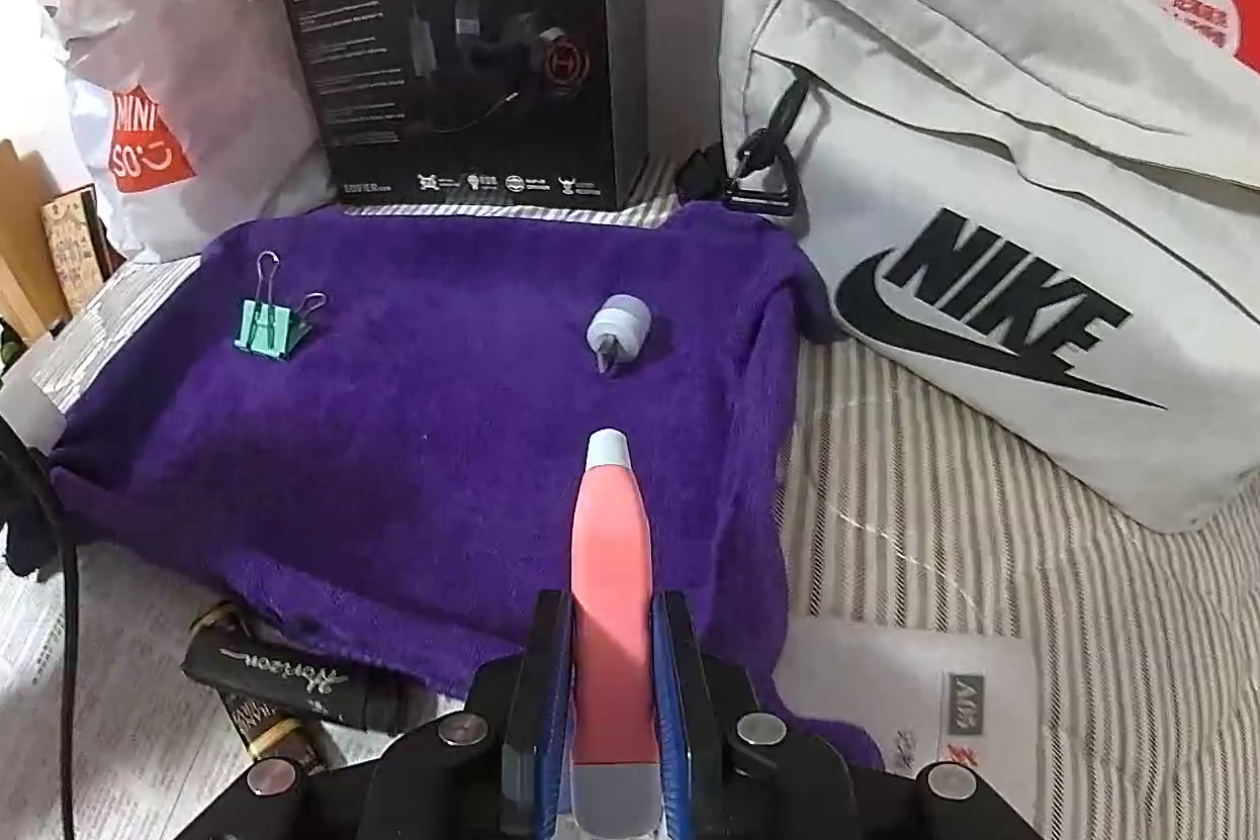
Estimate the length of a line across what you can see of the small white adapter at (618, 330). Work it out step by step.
Actual size ≈ 3.4 cm
Opposite edges: (599, 368), (635, 298)
Size in the image = √((635 − 599)² + (368 − 298)²) = 79 px
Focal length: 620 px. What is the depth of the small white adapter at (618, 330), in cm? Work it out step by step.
Distance from the camera = focal length × actual size / size in the image = 620 × 3.4 / 79 = 26.7 cm
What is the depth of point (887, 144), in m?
0.199
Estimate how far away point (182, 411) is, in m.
0.269
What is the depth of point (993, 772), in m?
0.146
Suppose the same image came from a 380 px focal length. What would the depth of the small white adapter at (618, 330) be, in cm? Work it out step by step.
Distance from the camera = focal length × actual size / size in the image = 380 × 3.4 / 79 = 16.4 cm
